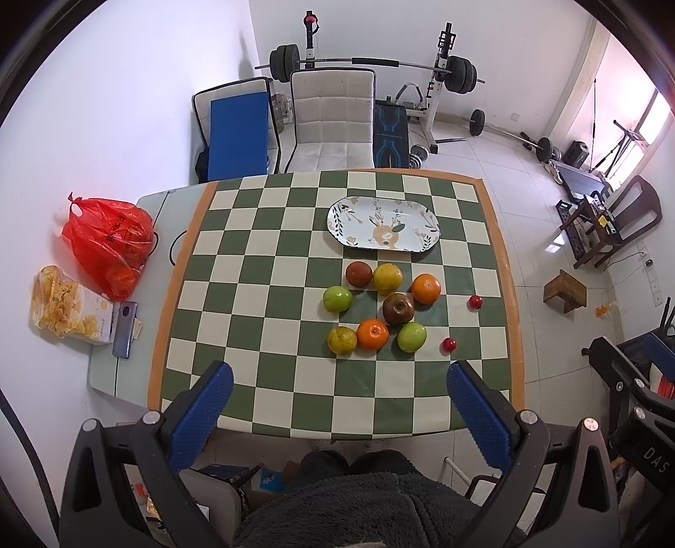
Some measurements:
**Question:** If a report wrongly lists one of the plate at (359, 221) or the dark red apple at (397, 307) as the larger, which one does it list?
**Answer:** the dark red apple

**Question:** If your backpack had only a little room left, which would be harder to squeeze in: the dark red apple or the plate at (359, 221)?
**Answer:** the plate

